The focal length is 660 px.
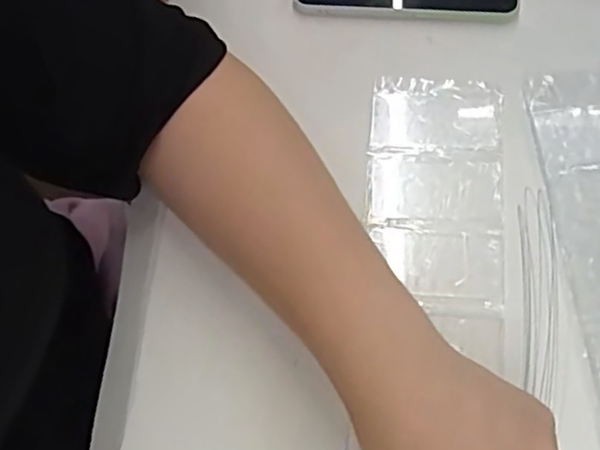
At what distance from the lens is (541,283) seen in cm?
38.7

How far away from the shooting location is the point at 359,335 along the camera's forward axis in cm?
31.8

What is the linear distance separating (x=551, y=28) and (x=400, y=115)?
12.6 centimetres

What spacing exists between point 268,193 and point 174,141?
0.203 feet

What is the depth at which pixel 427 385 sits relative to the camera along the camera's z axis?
0.999 feet

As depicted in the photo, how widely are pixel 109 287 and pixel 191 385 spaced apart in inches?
6.76

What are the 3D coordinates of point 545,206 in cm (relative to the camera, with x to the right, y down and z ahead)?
(15.2, -1.2, 39.8)

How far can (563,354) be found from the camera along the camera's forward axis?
0.376m

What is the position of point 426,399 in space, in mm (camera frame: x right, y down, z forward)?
(56, 74, 301)

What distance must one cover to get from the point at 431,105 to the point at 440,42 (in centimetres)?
4.9

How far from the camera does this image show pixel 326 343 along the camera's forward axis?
326 mm

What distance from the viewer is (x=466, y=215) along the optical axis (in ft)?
1.309

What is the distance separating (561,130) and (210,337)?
0.248 m

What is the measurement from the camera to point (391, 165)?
0.415 metres

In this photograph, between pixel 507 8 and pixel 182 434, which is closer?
pixel 182 434

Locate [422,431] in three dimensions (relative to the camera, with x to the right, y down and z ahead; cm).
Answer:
(5.3, 8.5, 29.6)

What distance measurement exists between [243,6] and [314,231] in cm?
21.2

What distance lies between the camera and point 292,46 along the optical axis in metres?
0.460

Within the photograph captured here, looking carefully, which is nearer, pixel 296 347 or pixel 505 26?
pixel 296 347

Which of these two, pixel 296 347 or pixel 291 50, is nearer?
pixel 296 347

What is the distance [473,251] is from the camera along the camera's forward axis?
1.290 ft
